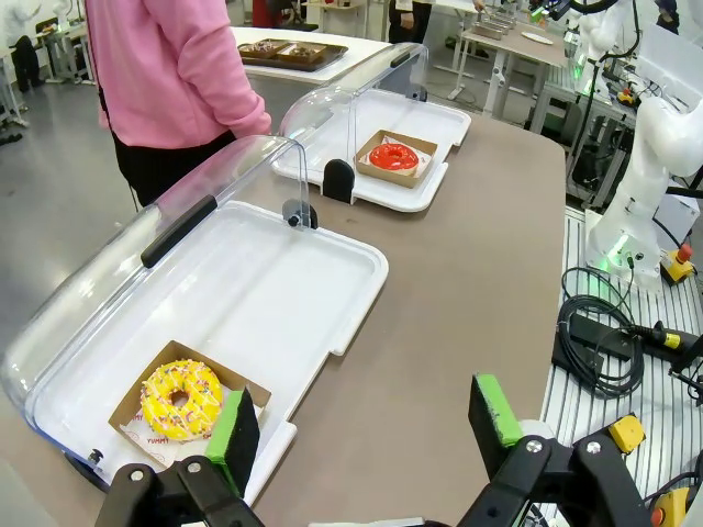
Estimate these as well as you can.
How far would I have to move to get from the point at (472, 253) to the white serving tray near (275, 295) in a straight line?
31.3cm
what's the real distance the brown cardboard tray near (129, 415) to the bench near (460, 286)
46.9cm
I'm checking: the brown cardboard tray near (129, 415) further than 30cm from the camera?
yes
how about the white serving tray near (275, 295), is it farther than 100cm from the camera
no
